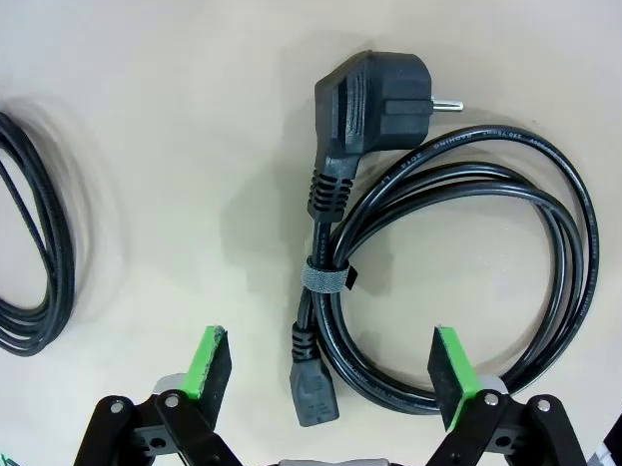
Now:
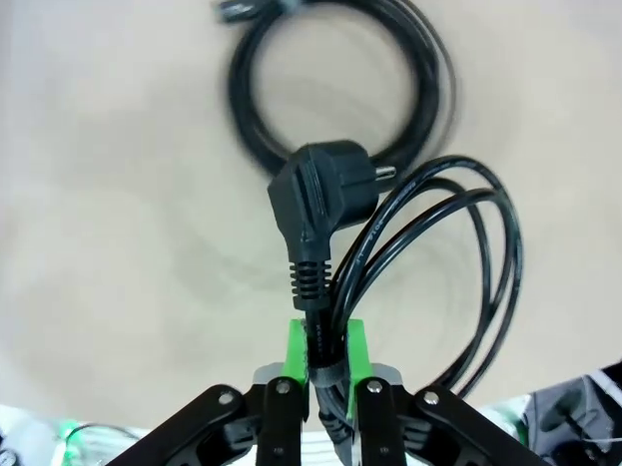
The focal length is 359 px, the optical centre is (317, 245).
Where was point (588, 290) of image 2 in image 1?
out of view
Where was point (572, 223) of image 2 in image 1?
[353, 417]
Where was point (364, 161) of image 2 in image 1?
moved
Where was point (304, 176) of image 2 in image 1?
moved
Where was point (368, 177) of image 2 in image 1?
moved
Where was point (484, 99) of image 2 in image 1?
[129, 251]
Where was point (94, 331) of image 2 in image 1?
out of view
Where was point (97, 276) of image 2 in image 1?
out of view
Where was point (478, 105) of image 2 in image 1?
[122, 260]
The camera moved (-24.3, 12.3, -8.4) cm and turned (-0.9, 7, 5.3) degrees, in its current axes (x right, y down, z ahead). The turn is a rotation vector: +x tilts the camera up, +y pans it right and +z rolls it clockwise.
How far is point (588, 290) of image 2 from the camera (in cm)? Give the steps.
Same point in image 1: out of view, so can't triangulate
Depth by eye ~ 32.4 cm
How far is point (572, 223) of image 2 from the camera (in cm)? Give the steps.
Same point in image 1: (353, 417)
Lens distortion: too large to triangulate
Depth by eye ~ 28.9 cm
